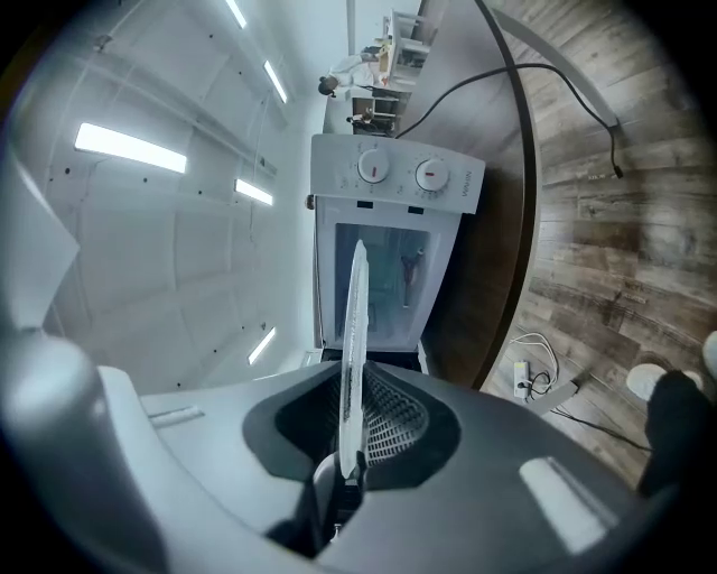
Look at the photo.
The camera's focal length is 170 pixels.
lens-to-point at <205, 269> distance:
2.60 meters
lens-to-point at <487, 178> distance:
0.20 meters
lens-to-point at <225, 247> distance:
3.06 meters
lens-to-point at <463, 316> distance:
0.27 meters
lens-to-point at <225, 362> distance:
3.06 meters
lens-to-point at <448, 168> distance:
0.19 meters
